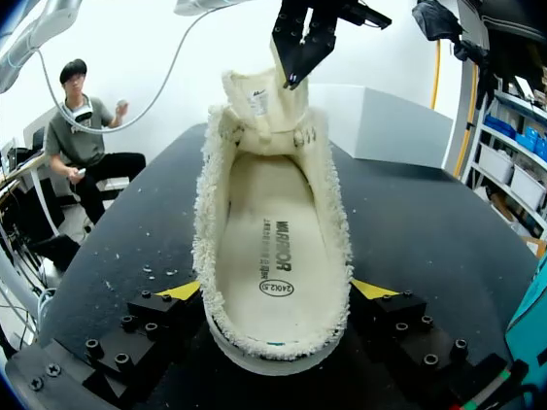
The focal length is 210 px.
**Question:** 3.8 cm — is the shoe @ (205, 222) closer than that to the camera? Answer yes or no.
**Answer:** no

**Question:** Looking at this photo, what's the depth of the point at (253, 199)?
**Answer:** 16.2 cm

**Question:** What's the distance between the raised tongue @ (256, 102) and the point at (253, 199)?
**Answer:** 8.6 cm

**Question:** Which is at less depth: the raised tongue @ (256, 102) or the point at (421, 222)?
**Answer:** the raised tongue @ (256, 102)

